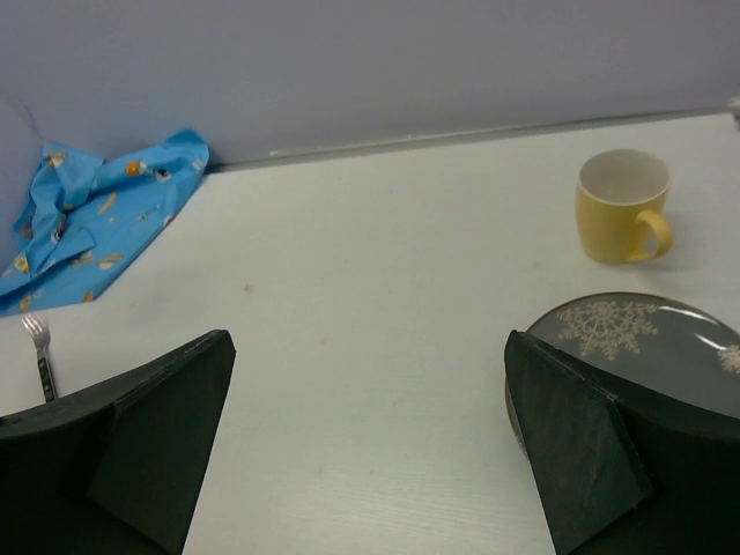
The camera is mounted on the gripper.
Operator: How big is the mug seen at <622, 205> along its longest side?
1: 112 millimetres
2: 221 millimetres
3: 57 millimetres
Robot: 1
Operator: Work out how far the plate seen at <648, 347> is from the camera's viewpoint.
1: 647 millimetres
2: 172 millimetres
3: 416 millimetres
4: 267 millimetres
Robot: 3
Operator: depth from camera for the mug seen at <622, 205>
1: 113 millimetres
2: 214 millimetres
3: 407 millimetres
4: 771 millimetres
Robot: 3
